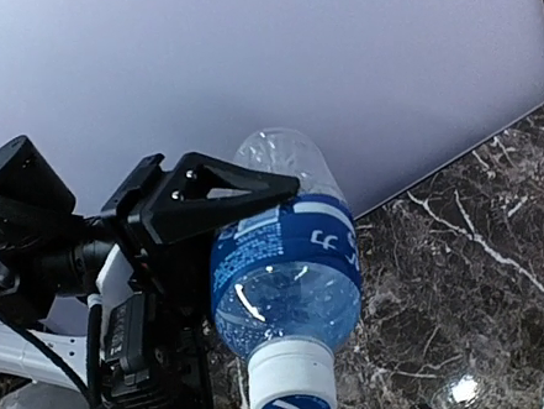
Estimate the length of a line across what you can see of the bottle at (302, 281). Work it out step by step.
Real size ≈ 6.2 cm
Endpoints: (212, 281), (360, 281)
Size in pixels = 360 − 212 = 148 px
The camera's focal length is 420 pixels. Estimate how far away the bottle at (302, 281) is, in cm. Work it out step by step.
Distance from the camera = focal length × real size / size in pixels = 420 × 6.2 / 148 = 17.6 cm
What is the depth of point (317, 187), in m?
0.224
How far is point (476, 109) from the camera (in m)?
0.585
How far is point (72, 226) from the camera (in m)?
0.266
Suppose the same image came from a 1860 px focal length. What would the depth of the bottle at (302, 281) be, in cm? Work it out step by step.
Distance from the camera = focal length × real size / size in pixels = 1860 × 6.2 / 148 = 77.9 cm
